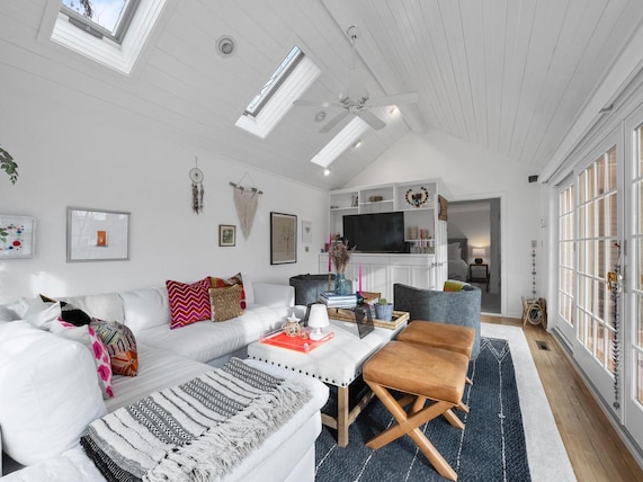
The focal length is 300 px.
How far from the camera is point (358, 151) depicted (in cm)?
507

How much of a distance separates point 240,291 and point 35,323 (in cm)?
180

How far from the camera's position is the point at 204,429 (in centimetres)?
104

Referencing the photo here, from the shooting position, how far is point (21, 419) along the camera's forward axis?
0.91 meters

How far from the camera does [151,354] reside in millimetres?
2013

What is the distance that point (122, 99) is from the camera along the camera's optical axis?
2.56m

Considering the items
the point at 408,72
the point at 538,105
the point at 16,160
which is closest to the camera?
the point at 16,160

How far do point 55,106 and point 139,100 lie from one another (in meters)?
0.57

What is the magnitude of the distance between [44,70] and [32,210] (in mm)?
985

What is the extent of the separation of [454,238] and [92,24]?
773 centimetres

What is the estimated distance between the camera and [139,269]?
2861mm

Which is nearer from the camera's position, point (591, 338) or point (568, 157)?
point (591, 338)

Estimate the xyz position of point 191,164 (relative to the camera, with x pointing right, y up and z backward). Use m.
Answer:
(-1.43, 0.84, -3.35)

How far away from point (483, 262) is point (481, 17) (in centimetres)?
670

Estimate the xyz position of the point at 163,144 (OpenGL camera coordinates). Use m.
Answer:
(-1.59, 0.97, -3.07)

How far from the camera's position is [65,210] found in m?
2.39

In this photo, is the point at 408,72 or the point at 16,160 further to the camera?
the point at 408,72

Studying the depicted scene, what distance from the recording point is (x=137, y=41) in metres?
2.31

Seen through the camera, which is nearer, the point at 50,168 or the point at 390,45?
the point at 50,168

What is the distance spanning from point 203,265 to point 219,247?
0.98 ft

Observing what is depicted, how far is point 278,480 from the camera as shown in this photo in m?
1.12

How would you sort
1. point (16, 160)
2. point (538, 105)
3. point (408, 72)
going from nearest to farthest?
1. point (16, 160)
2. point (538, 105)
3. point (408, 72)

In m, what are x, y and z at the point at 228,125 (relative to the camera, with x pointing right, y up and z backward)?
(-1.01, 1.25, -3.28)
